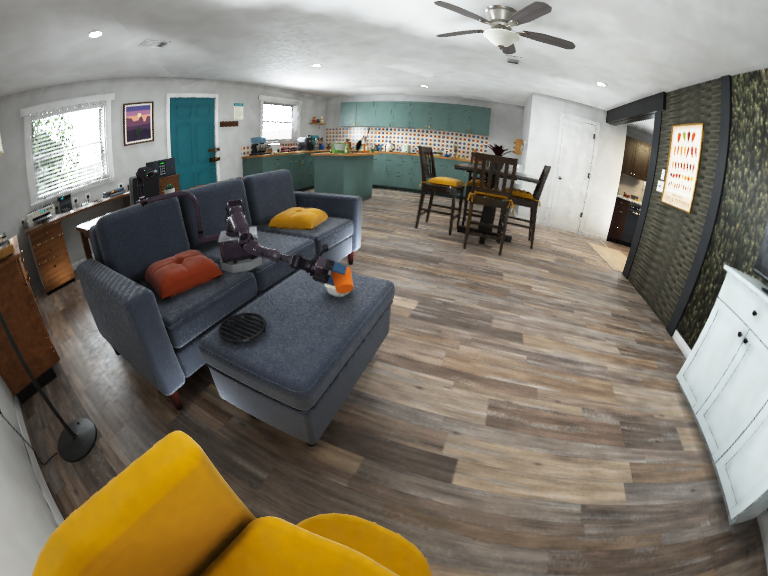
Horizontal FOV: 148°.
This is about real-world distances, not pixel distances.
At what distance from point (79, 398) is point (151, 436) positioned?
2.155 ft

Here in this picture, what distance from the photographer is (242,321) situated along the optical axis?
998 mm

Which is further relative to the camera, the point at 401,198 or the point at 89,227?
the point at 401,198

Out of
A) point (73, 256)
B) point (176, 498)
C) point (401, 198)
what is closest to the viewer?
point (176, 498)

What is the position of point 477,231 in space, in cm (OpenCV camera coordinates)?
(123.1, -74.4, 374.8)

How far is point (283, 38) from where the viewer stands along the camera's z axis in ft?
7.69

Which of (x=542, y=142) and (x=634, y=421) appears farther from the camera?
(x=542, y=142)

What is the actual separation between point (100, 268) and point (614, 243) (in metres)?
6.74

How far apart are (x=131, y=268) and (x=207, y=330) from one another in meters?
0.60

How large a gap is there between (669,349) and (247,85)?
7.02m

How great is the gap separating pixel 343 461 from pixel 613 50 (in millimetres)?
3578

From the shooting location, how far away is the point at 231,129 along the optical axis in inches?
170.57

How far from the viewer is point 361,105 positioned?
6227mm

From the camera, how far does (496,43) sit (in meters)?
1.66

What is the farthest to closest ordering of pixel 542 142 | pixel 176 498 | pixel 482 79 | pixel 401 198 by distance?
pixel 401 198, pixel 542 142, pixel 482 79, pixel 176 498

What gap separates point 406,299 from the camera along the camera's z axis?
2.17 metres

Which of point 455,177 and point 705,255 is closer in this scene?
point 705,255

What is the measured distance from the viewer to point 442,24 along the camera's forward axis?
1.99 metres

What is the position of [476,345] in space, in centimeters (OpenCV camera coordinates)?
(55.6, 34.6, 171.2)

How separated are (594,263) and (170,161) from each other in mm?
5894

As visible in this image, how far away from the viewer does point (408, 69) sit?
3.78m

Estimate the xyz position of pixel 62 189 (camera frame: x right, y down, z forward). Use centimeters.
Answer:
(-393.8, -120.6, 195.2)

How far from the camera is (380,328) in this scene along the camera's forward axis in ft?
4.46
